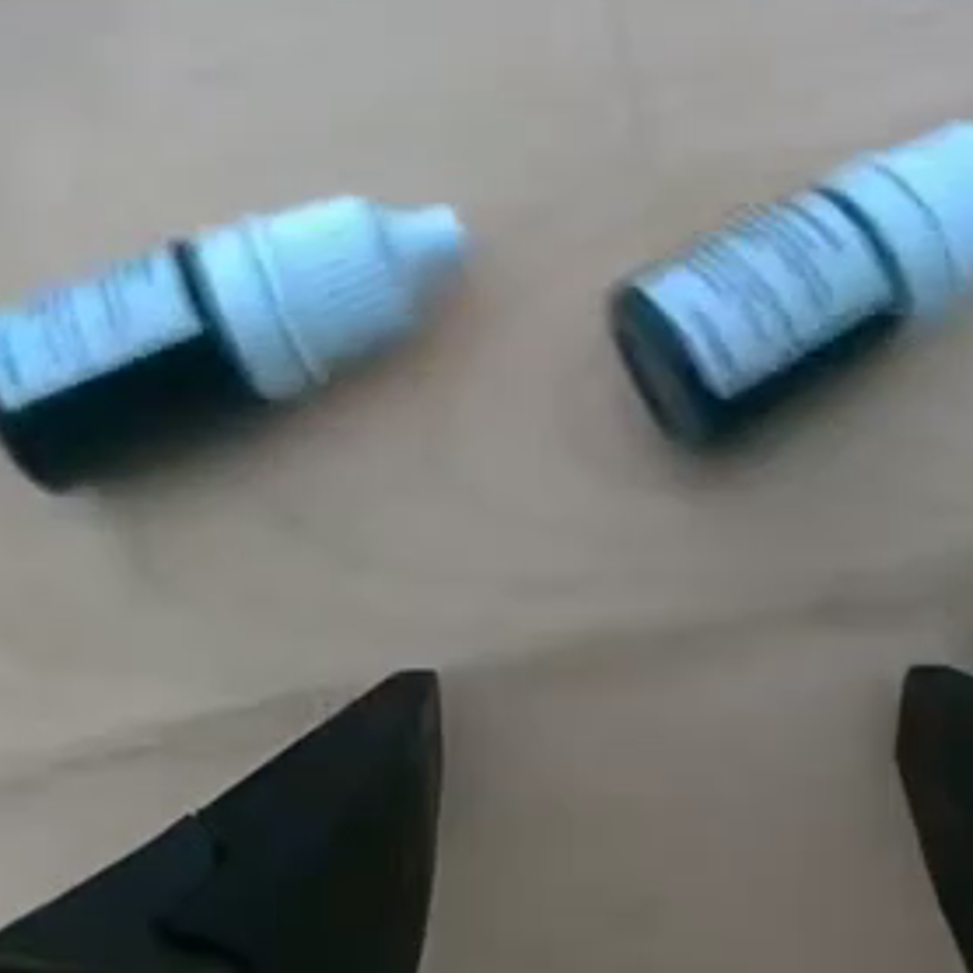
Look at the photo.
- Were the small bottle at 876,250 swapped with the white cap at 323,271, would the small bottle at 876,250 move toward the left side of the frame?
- yes
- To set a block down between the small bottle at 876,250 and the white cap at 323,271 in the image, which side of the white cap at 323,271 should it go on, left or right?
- right
